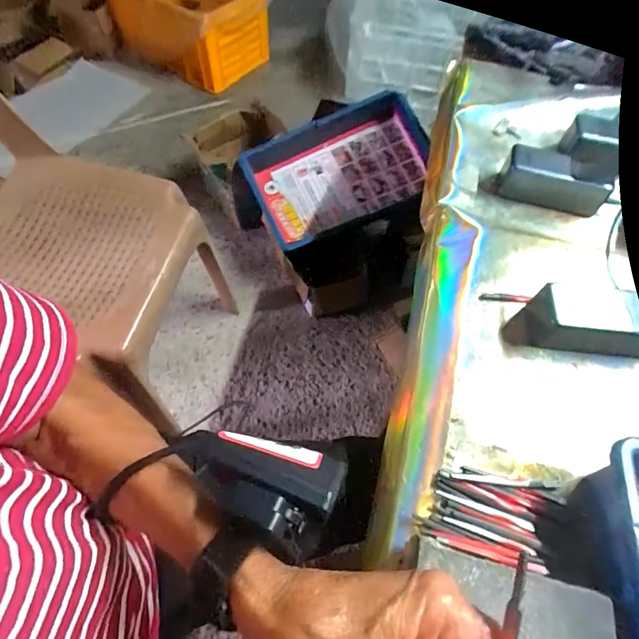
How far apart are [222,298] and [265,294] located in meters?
0.110

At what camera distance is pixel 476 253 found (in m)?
0.499

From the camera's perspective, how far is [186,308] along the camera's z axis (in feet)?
3.368

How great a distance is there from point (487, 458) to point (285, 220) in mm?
767

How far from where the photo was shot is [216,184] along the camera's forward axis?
1.052 metres

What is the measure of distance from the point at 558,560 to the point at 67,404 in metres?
0.374

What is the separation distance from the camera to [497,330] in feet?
1.444

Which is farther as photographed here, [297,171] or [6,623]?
[297,171]

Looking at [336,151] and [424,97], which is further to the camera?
[424,97]

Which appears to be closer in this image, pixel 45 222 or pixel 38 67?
pixel 45 222

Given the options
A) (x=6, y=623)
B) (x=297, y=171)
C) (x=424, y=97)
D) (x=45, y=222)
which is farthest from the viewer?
(x=424, y=97)

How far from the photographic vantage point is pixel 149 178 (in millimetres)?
711

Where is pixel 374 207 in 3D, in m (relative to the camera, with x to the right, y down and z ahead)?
(0.131, -0.270, 1.006)

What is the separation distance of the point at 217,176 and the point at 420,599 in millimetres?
1011

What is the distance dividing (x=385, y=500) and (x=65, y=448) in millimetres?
270

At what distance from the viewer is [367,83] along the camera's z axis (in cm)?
139.4

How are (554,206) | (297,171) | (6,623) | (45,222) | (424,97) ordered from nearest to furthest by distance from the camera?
(6,623), (554,206), (45,222), (297,171), (424,97)

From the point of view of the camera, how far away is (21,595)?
18.6 cm

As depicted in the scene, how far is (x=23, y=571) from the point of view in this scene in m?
0.189

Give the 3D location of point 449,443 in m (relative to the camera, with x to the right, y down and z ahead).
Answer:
(0.121, 0.115, 0.388)

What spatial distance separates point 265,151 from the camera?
3.282 feet

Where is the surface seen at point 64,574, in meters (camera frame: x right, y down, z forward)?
(-0.130, 0.129, 0.212)

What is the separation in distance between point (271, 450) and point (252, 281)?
35.70 inches
